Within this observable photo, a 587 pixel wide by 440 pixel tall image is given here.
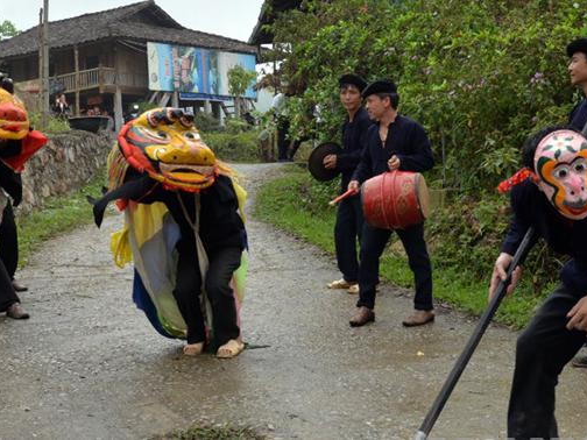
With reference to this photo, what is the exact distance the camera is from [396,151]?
663 cm

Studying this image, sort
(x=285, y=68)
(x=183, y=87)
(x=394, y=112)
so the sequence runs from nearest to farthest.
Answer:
(x=394, y=112) < (x=285, y=68) < (x=183, y=87)

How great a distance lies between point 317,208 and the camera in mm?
13706

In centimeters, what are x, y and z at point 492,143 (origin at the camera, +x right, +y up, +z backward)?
(196, 75, -861)

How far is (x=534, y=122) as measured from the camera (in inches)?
332

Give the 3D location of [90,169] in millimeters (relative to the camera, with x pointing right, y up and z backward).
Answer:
(-4350, 1085, -18797)

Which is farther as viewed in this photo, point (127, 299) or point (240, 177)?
point (127, 299)

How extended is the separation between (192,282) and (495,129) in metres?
4.44

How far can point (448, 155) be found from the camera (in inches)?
388

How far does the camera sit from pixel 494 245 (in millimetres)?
8024

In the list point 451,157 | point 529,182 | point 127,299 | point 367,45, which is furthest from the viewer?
point 367,45

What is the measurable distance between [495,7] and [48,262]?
246 inches

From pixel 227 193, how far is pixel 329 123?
7.41m

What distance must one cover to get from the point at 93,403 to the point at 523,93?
5387 millimetres

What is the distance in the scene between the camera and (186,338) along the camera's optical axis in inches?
235

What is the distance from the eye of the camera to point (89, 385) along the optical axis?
5.24 meters

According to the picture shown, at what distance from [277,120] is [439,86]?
6.45m

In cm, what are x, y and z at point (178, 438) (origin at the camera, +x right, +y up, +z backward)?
(-55, -105, -423)

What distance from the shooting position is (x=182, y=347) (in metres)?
6.13

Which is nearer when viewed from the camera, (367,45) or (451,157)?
(451,157)

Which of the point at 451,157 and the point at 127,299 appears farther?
the point at 451,157

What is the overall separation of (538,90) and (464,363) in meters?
5.43

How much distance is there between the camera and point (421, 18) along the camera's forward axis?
11441mm
